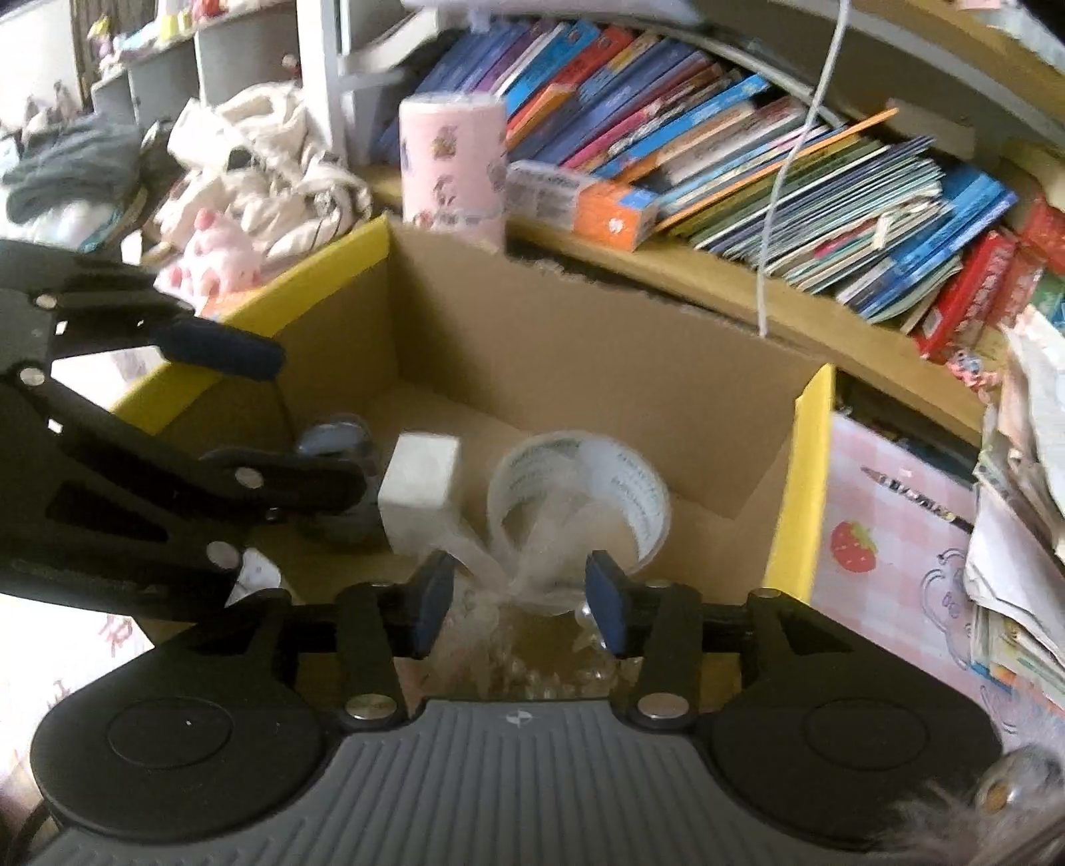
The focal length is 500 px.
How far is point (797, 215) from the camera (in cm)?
33.4
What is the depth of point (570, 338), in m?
0.239
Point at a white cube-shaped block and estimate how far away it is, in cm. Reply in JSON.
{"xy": [419, 497], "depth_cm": 20.7}
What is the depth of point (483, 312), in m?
0.255
